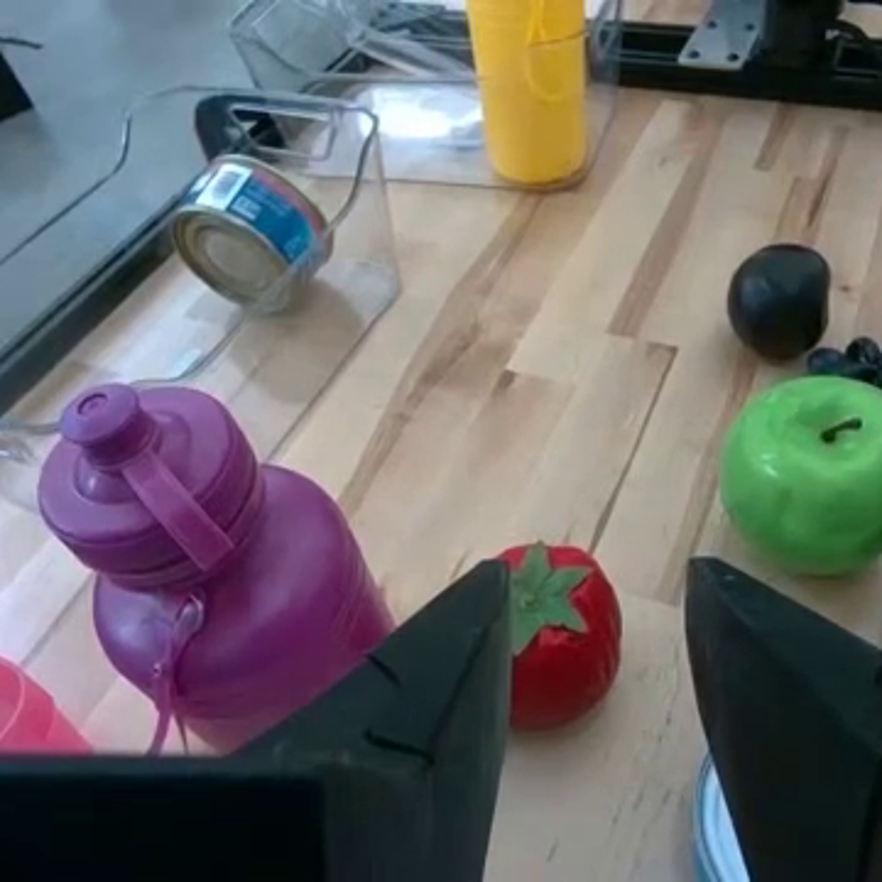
Prompt: Suppose the red fruit at x=564, y=599 is to be moved into the purple bottle at x=243, y=616's column of the photo. Is the needed shift toward the right?
Response: No.

Prompt: If the camera were pointing due south, would the green apple be east or west of the red fruit at x=564, y=599?
Response: West.

Prompt: Advising a photographer using on-camera flash on two matching objects: which risks being underexposed, the green apple or the purple bottle at x=243, y=616?
Response: The green apple.

Prompt: Suppose the purple bottle at x=243, y=616 is slid to the left in the camera's view while the gripper stays still. Relative to the gripper, is the purple bottle at x=243, y=616 moving toward it or away from it?
Response: Away from it.

Prompt: Which half of the photo should I crop off to remove the green apple, left or right?
Response: Right.

Prompt: If the purple bottle at x=243, y=616 gets picked up only if it is not closer to the camera than the green apple, does the purple bottle at x=243, y=616 get picked up?
Response: No.

